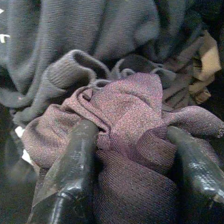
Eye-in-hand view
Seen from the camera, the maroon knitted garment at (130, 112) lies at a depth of 88 mm.
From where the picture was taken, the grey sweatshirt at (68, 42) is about 109 mm away.
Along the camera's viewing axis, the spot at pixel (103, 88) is 104 mm out.
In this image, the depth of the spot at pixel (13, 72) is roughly 126 mm.
